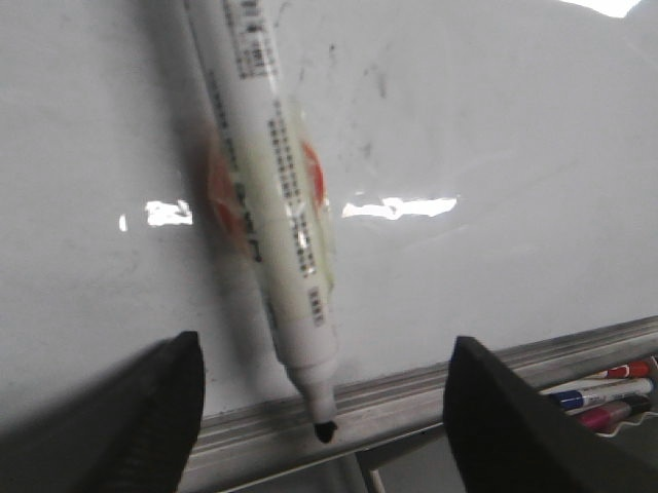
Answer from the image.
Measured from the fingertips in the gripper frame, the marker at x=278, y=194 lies 10 millimeters to the left, 40 millimeters up and 5 millimeters forward.
